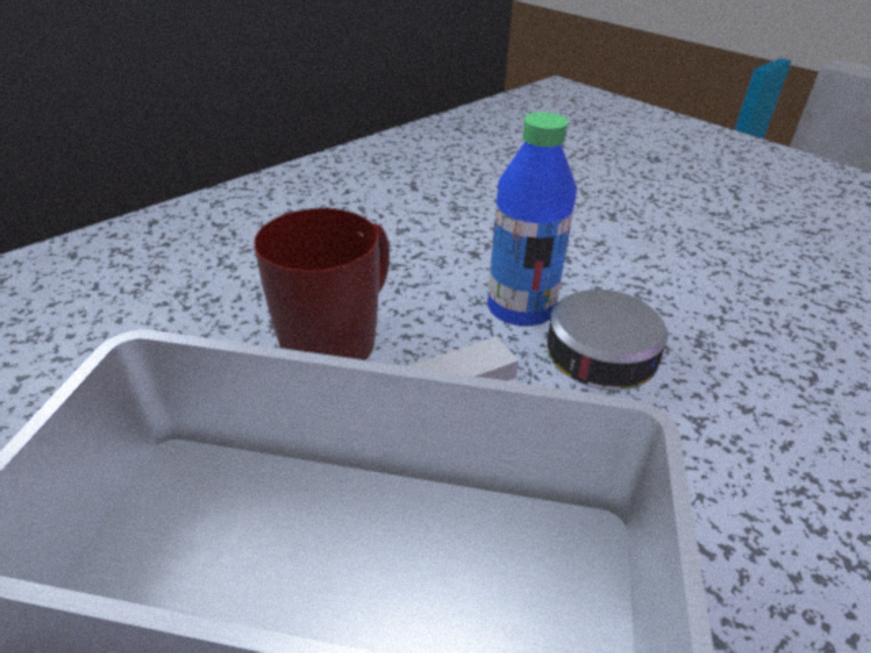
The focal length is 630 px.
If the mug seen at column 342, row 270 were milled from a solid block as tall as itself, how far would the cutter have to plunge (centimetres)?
9.0 cm
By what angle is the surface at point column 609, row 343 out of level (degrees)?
0°
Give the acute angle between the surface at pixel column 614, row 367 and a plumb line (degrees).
2°
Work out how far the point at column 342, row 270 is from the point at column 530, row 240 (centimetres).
14.3 cm
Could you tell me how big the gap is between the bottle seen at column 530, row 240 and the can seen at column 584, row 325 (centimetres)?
1.2 cm
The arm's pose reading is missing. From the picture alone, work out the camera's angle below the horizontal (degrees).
39°
